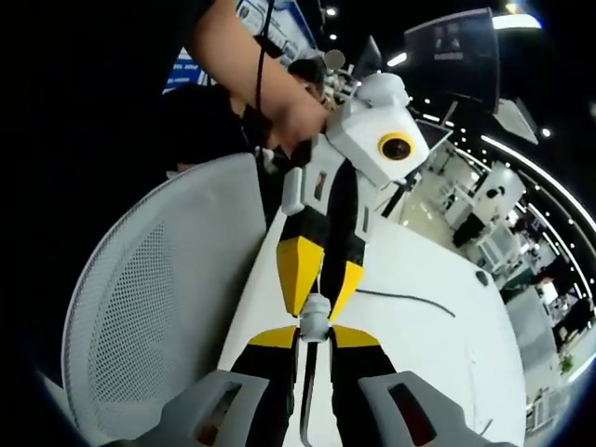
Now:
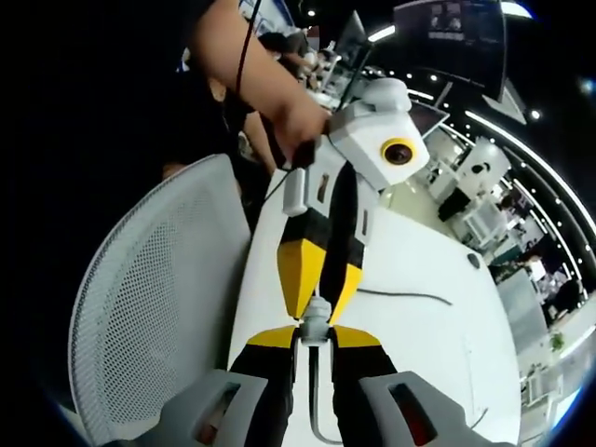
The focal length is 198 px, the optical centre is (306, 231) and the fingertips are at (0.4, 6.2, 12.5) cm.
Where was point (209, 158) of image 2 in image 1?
[223, 159]
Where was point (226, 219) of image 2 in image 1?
[239, 217]
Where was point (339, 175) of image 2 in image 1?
[337, 173]
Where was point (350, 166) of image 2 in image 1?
[349, 163]
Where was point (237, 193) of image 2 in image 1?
[258, 196]
